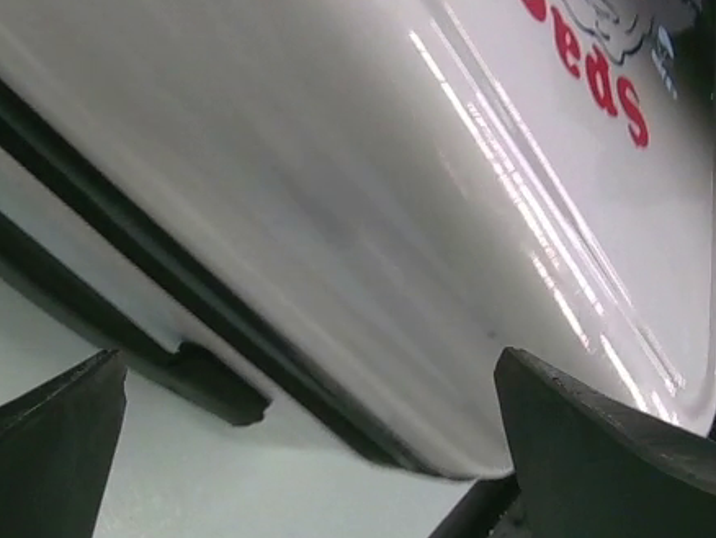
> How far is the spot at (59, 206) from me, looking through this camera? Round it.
19cm
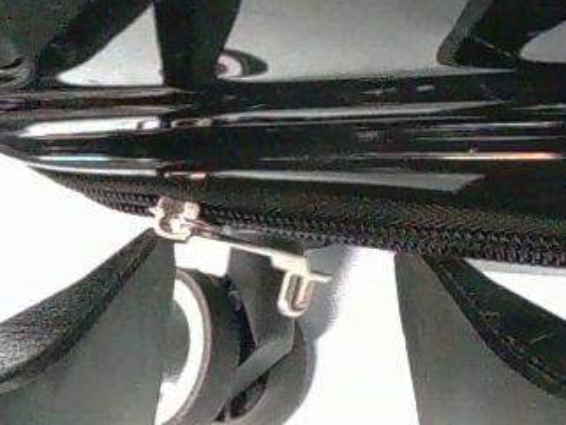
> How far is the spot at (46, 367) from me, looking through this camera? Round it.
8cm
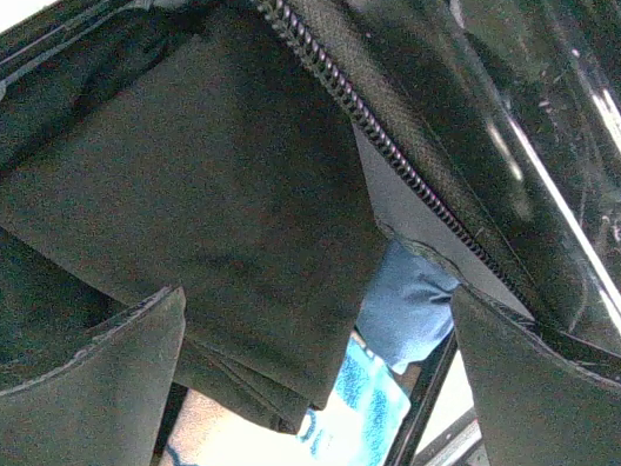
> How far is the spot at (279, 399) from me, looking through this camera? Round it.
29cm
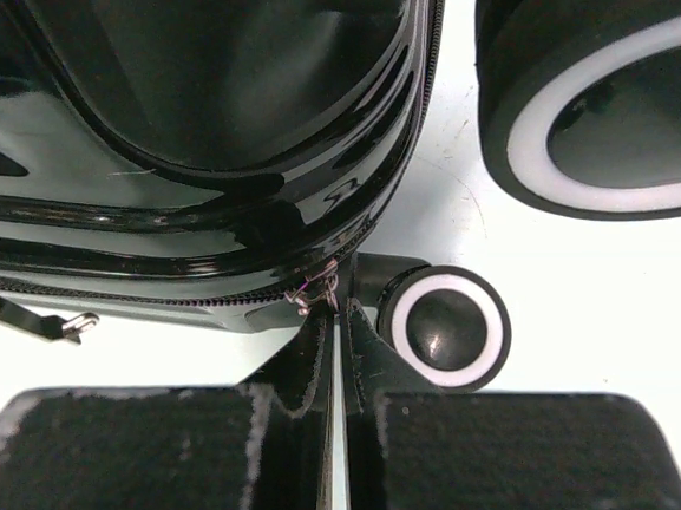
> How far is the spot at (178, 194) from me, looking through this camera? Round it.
9cm
